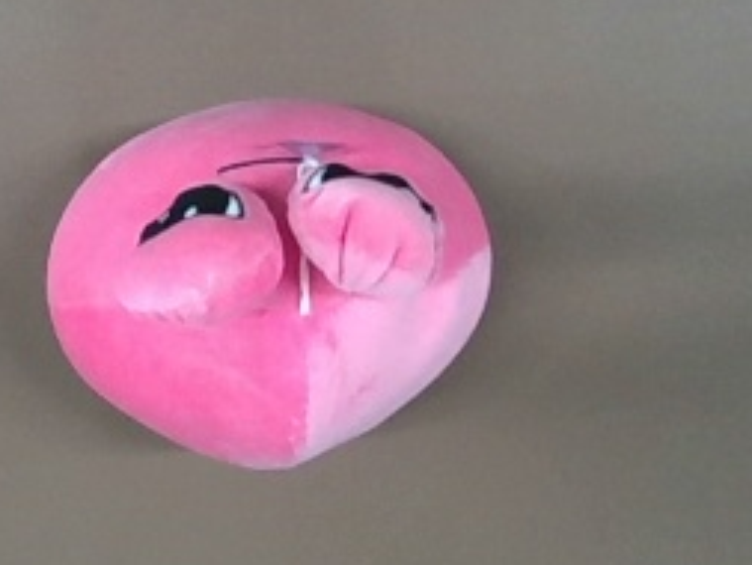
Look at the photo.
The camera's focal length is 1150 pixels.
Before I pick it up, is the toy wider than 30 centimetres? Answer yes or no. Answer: No
